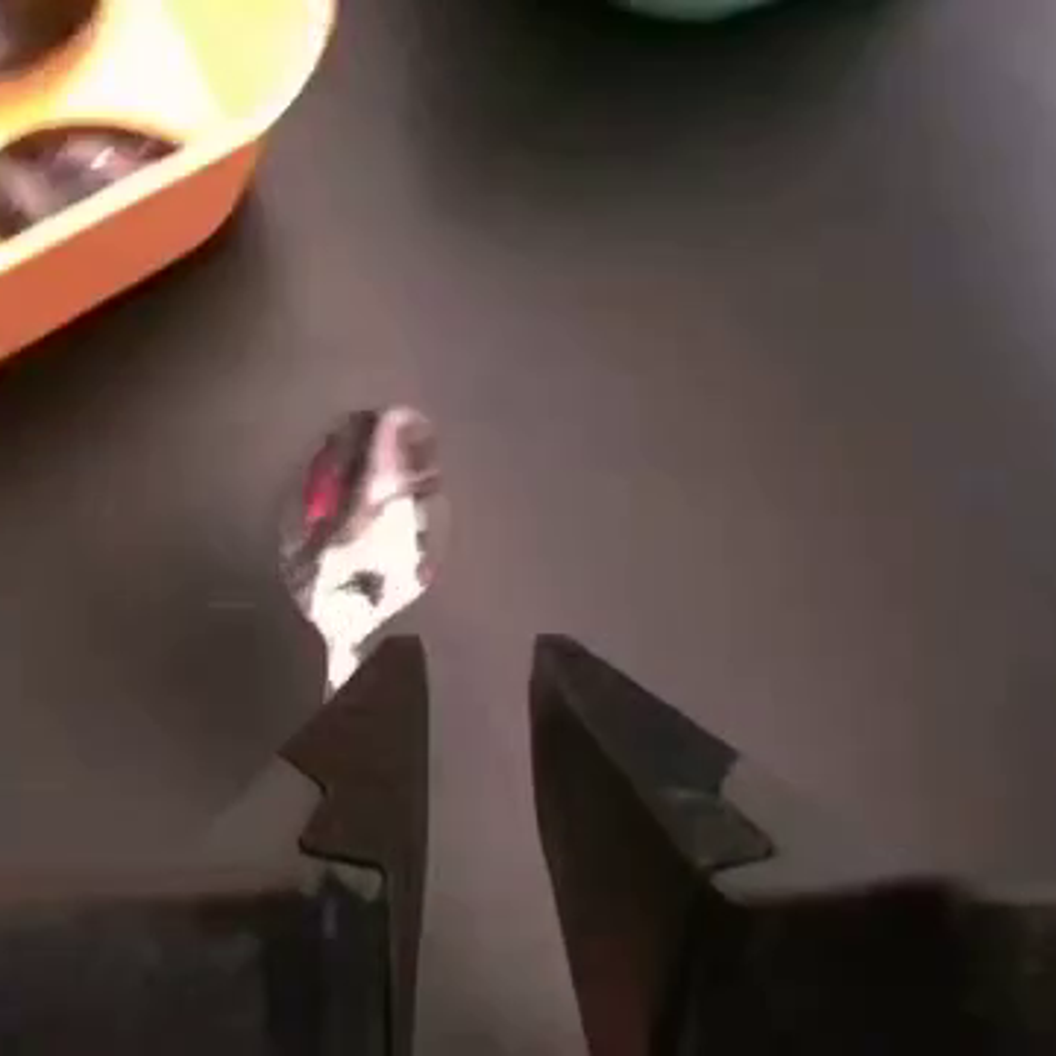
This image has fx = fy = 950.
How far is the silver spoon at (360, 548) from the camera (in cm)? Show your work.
Physical size ~ 3.5 cm
Edge pixels: (282, 541), (428, 555)
Size in pixels = sqrt((428 - 282)**2 + (555 - 541)**2) = 147 px
Distance from the camera = focal length * physical size / size in pixels = 950 * 3.5 / 147 = 22.6 cm
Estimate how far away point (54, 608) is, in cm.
22.1
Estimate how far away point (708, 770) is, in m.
0.071
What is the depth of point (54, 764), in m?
0.220
